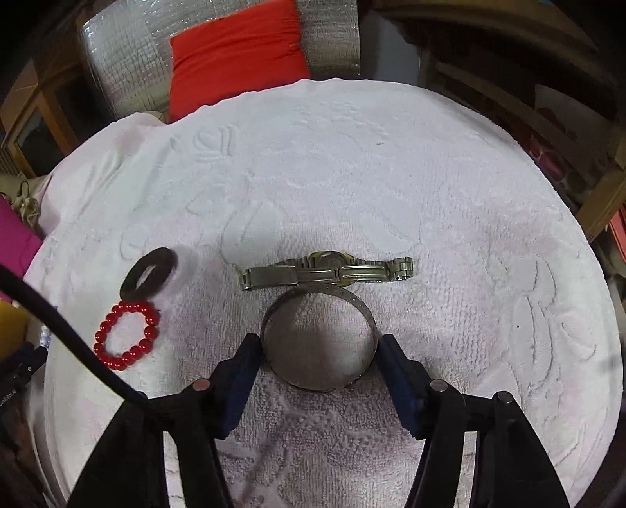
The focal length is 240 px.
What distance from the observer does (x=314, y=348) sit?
4.70 inches

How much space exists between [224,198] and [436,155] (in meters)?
0.205

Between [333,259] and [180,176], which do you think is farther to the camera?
[180,176]

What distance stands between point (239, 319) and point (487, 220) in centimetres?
19.3

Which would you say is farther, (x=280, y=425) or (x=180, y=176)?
(x=180, y=176)

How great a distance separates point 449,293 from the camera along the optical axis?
0.127 m

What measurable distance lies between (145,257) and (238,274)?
7.7 centimetres

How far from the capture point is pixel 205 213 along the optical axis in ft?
0.572

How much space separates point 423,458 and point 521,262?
15.8cm

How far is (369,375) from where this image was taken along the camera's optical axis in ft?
0.362

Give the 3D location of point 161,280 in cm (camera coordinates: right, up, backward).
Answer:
(-10.0, -0.4, -13.2)

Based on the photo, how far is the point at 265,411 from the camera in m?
0.103

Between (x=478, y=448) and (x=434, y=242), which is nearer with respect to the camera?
(x=478, y=448)

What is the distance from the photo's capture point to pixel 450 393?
7.1cm

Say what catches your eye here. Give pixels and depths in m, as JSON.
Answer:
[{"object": "watch", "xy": [327, 270], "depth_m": 0.138}]

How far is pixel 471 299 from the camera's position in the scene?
12.3 centimetres

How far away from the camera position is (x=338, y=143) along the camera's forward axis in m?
0.213

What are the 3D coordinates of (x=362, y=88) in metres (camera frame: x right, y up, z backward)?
(0.082, 0.331, -0.328)
